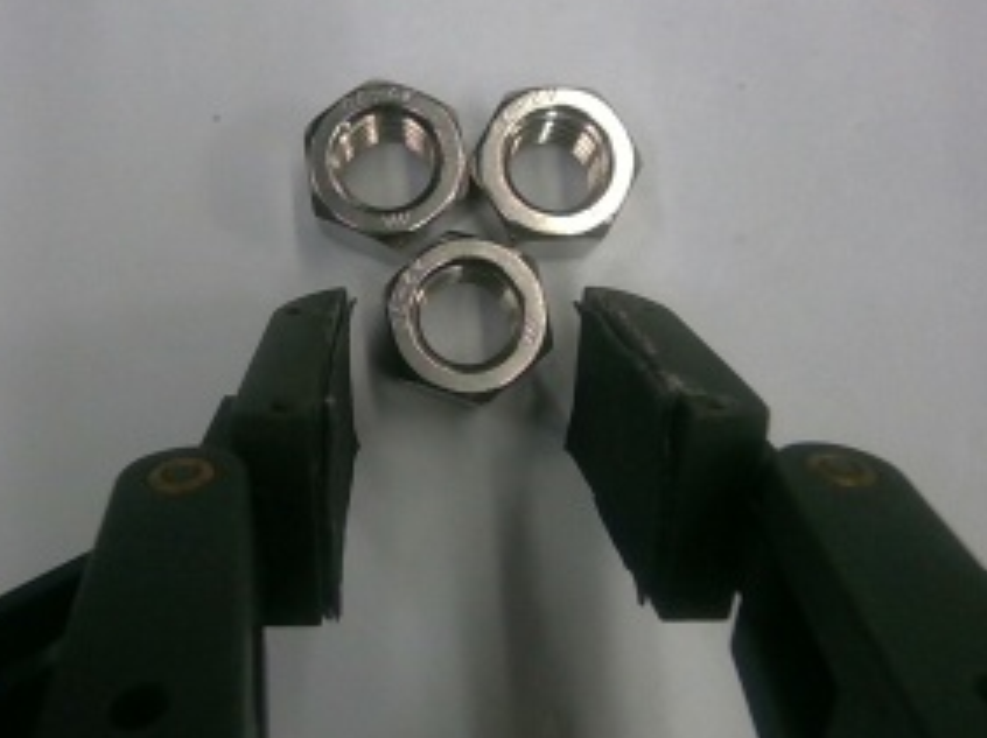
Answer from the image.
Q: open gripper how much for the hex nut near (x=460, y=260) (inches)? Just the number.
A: 0.8
